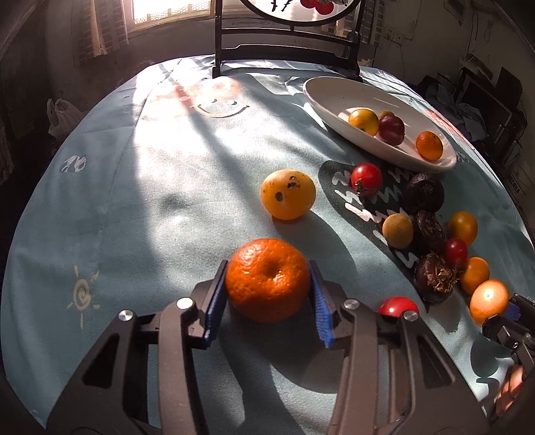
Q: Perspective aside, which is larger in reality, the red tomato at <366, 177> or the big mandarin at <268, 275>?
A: the big mandarin
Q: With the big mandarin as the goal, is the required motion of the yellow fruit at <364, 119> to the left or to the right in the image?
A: left
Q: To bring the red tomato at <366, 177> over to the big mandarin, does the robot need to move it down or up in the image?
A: down
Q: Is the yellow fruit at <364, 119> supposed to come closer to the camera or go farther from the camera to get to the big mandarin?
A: closer
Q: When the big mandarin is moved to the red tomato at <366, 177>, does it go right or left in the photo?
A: right
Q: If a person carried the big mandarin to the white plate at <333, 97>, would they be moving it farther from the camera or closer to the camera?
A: farther
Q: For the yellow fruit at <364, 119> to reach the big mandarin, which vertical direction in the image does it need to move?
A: down
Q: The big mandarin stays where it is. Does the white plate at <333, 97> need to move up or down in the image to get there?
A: down
